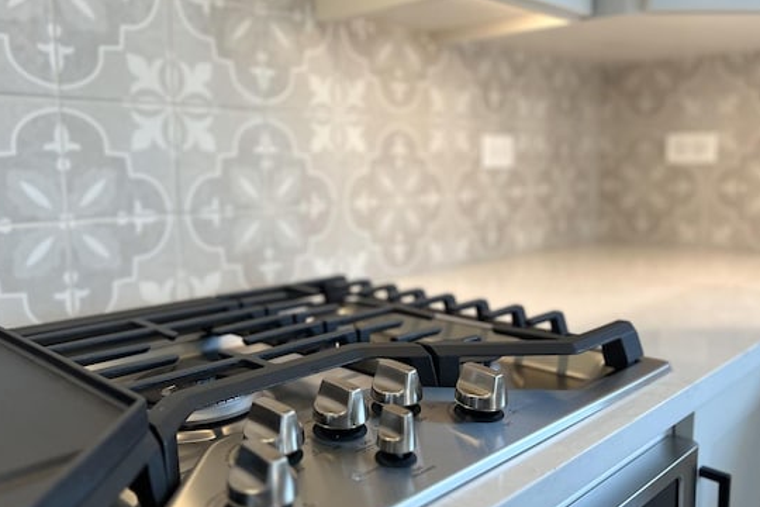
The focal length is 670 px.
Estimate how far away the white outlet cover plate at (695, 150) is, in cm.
176.4
